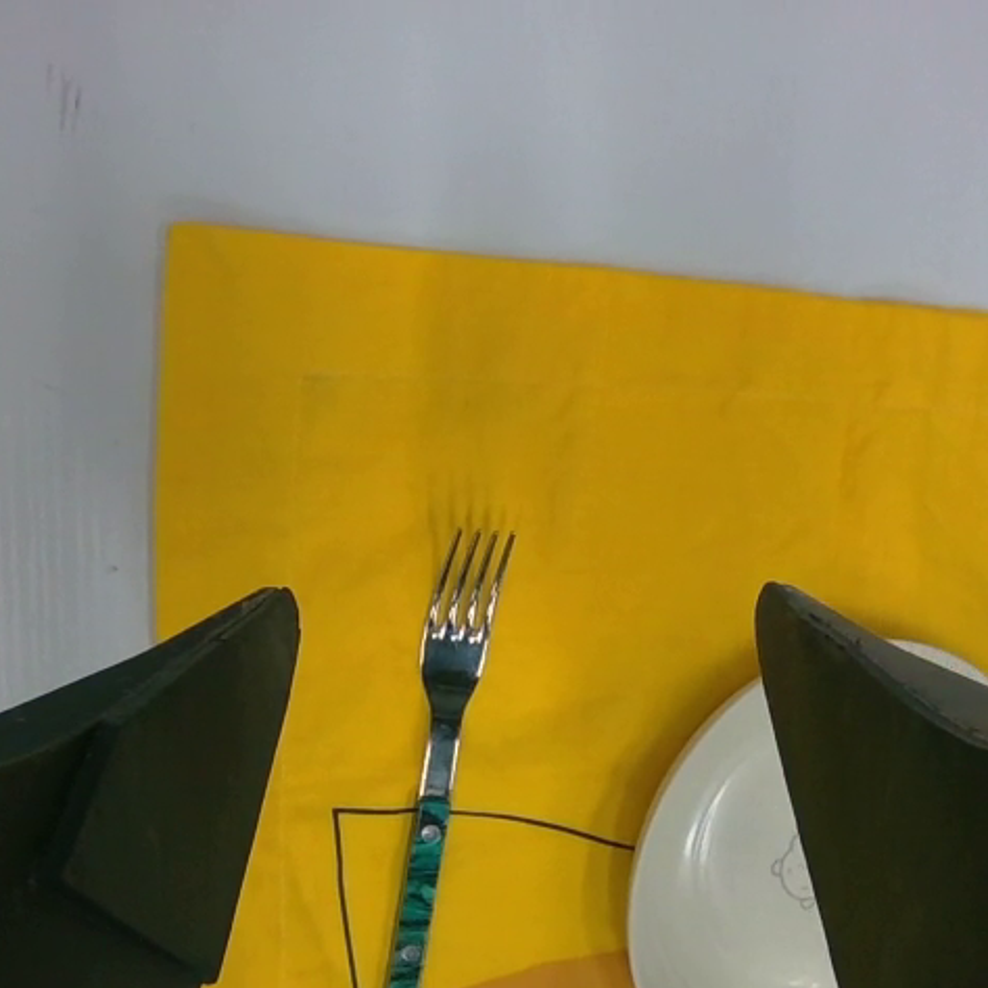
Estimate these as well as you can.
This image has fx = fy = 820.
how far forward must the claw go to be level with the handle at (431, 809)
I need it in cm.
2.2 centimeters
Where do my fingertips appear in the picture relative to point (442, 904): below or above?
above
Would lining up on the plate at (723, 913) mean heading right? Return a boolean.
true
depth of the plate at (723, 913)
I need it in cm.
33.4 centimeters
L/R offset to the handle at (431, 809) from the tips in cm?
3.2 centimeters to the left
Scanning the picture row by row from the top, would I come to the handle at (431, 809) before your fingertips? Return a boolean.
false
